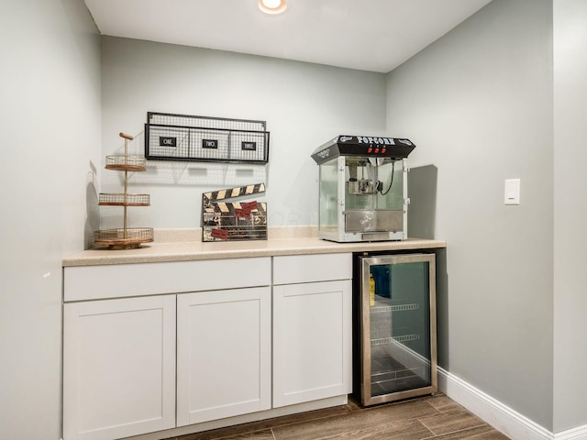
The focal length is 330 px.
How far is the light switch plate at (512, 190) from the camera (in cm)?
165.2
